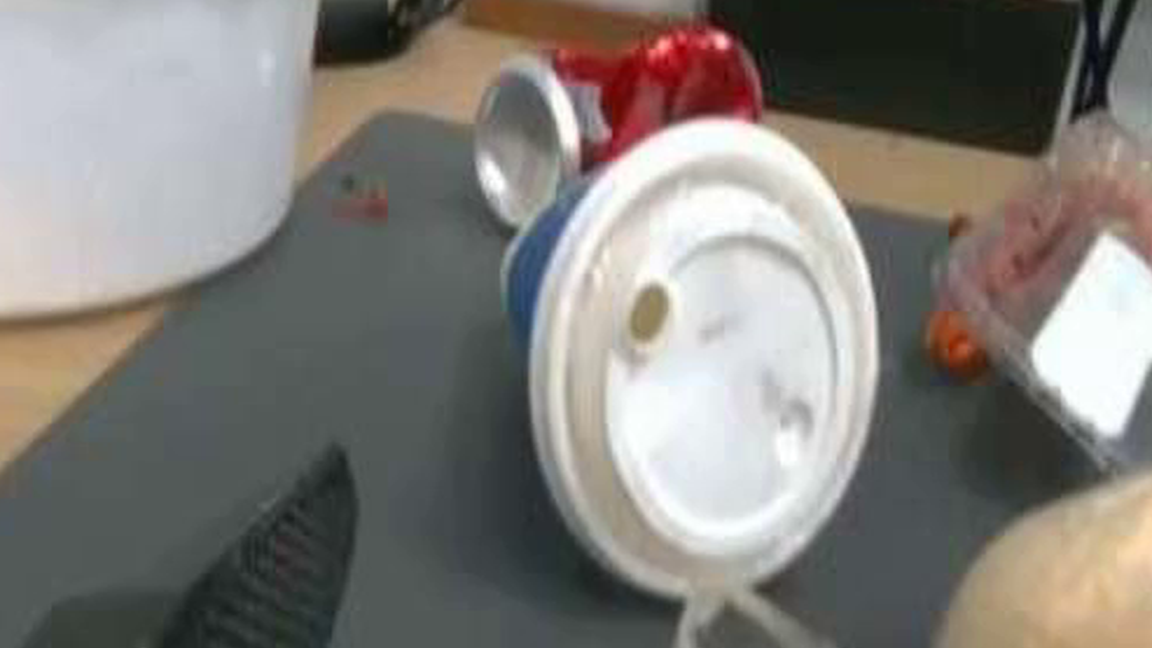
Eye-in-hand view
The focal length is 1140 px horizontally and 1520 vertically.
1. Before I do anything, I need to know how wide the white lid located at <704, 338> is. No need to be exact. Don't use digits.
Eighty-seven millimetres
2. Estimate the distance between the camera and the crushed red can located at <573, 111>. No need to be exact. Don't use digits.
Four hundred forty-one millimetres
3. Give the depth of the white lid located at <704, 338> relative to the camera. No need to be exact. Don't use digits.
Two hundred sixty-six millimetres
